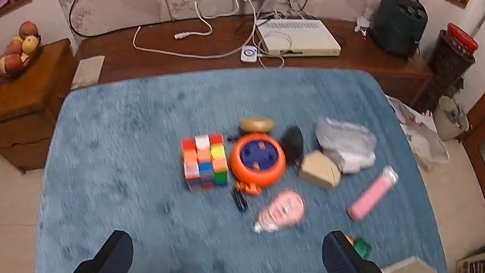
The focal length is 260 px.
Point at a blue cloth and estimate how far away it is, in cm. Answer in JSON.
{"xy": [114, 171], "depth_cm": 37.8}
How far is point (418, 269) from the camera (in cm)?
24.9
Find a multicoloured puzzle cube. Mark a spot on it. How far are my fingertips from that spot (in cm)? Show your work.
Where the fingertips would meet: at (224, 232), depth: about 13.1 cm
Multicoloured puzzle cube: at (204, 154), depth: about 33.3 cm
Ahead = object depth - fingertip depth = 33.3 - 13.1 = 20.2 cm
Right of the fingertips: about -2.6 cm
Down from the fingertips: about -4.7 cm
Distance = sqrt(ahead^2 + right^2 + down^2) = sqrt(20.2^2 + (-2.6)^2 + (-4.7)^2) = 20.9 cm
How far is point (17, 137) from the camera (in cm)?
83.3
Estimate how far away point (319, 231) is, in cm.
33.7
